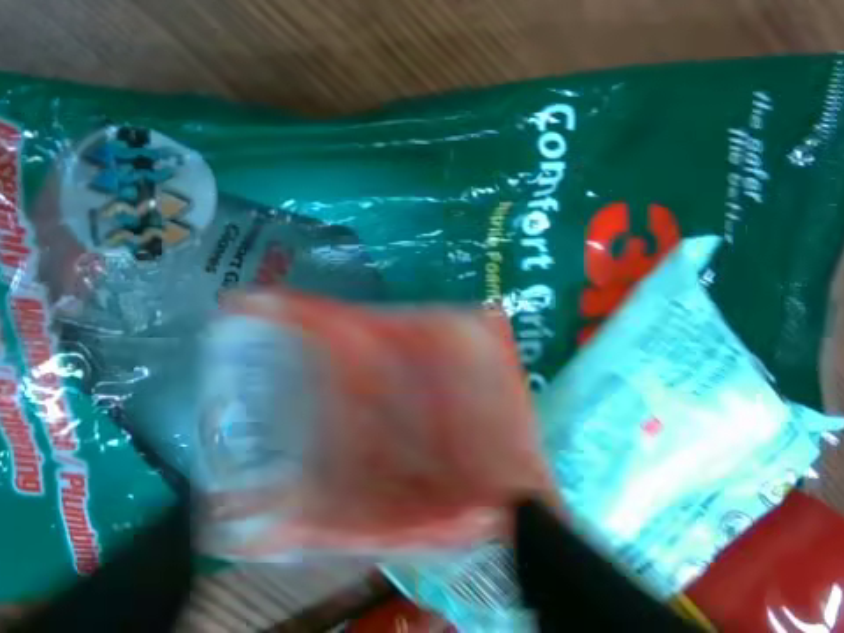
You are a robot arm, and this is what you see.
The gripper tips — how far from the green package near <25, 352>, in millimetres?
84
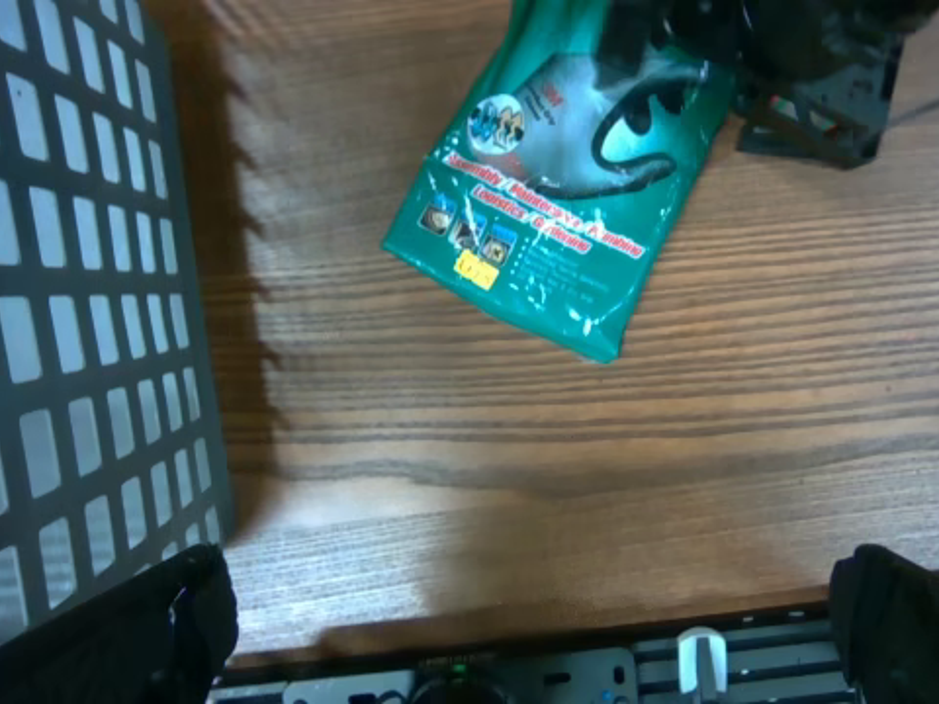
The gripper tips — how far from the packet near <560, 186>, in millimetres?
268
